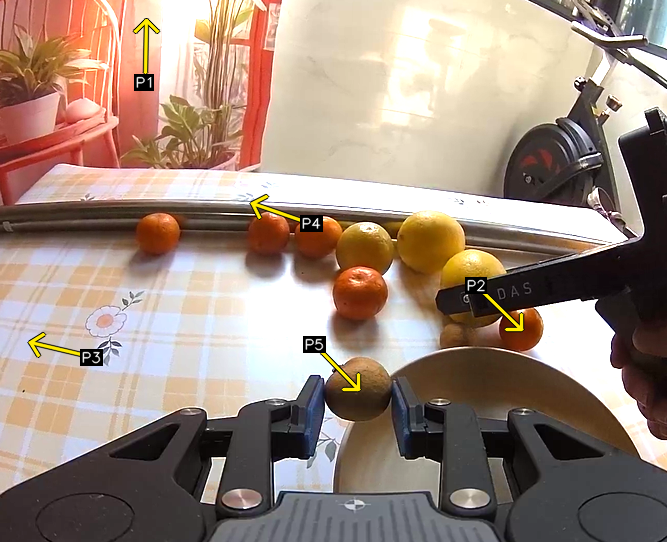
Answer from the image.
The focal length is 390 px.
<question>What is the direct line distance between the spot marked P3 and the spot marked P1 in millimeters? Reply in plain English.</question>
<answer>roughly 787 mm</answer>
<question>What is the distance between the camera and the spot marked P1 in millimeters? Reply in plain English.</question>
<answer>It's roughly 658 mm from the lens.</answer>
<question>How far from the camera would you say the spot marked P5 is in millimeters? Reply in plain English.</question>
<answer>The depth is 137 mm.</answer>
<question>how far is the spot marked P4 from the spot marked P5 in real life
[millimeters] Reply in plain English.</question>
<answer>It comes to 242 mm.</answer>
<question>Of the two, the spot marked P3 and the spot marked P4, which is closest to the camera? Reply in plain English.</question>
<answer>The closer one is the spot marked P3.</answer>
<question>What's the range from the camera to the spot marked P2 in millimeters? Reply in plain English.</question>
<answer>The spot marked P2 sits about 263 mm away.</answer>
